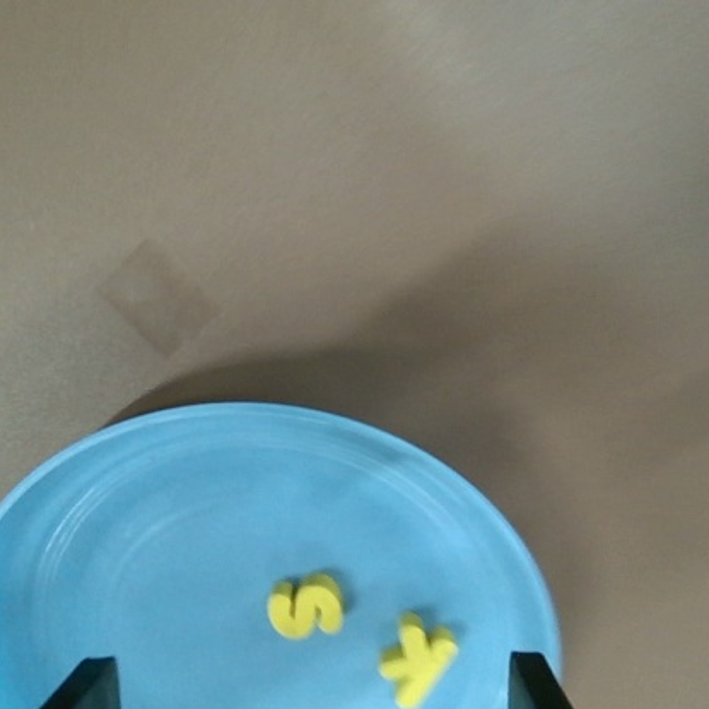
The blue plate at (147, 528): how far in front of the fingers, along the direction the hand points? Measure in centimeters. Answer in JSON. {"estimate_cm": 5.4}
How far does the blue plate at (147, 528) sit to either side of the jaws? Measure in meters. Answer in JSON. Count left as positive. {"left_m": 0.059}
